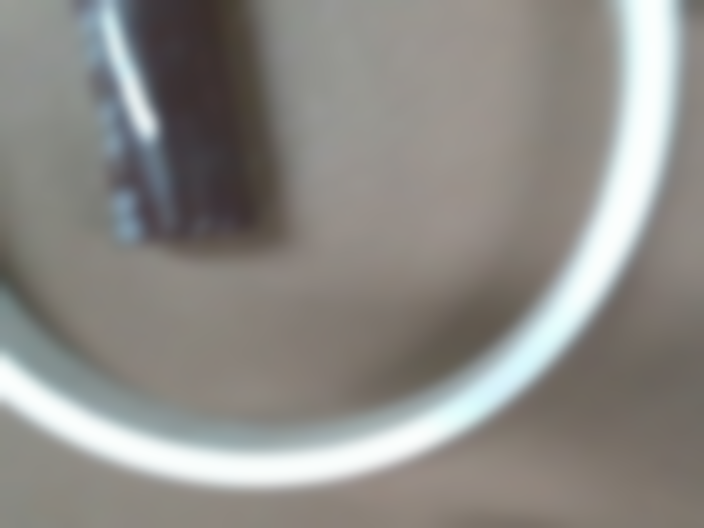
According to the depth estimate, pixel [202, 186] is 17.5cm from the camera.
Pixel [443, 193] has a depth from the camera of 19.2cm.
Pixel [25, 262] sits 20.6cm from the camera.
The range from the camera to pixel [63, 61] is 20.2cm.
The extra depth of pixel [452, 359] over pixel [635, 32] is 3.0cm.
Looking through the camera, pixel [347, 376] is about 19.7cm away.
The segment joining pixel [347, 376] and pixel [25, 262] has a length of 7.6cm.
